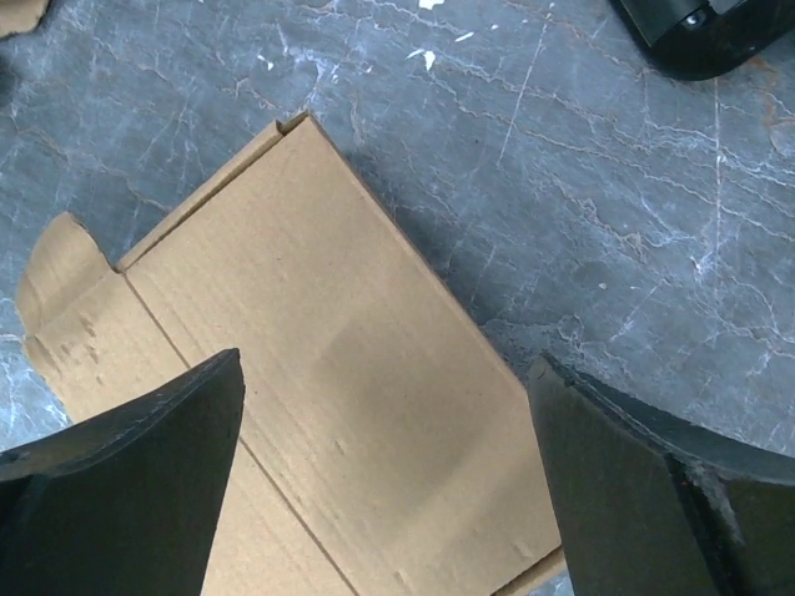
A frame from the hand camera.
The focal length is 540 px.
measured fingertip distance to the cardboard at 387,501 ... 6.5 cm
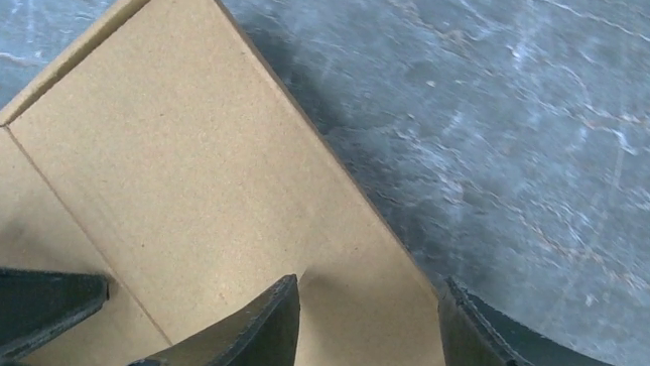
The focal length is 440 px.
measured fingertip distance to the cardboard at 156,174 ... 8.5 cm
